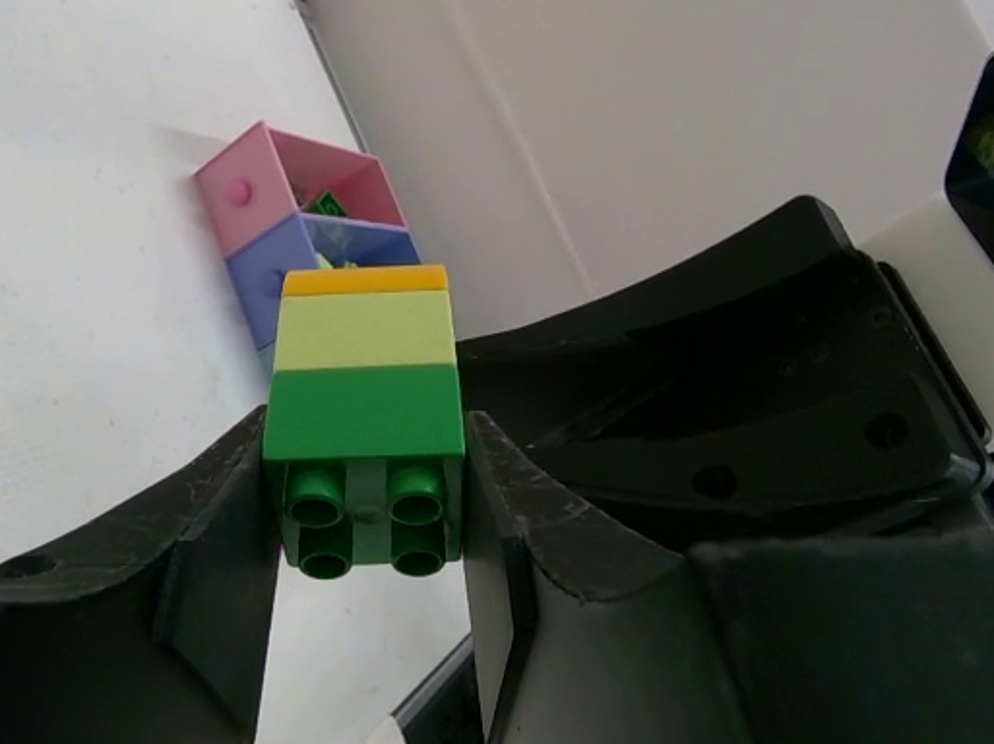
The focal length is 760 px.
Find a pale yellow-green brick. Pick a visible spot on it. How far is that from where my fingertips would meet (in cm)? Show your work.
Where the fingertips would meet: at (369, 425), depth ≈ 14.9 cm
Pale yellow-green brick: at (361, 330), depth ≈ 13.9 cm
Forward = object depth − fingertip depth = 13.9 − 14.9 = -1.0 cm
Right of the fingertips ≈ -0.1 cm
Down from the fingertips ≈ -1.8 cm
Distance = √(forward² + right² + down²) = √((-1.0)² + (-0.1)² + (-1.8)²) = 2.1 cm
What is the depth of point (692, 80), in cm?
75.6
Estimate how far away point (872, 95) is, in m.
0.690
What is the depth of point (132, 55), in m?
0.582
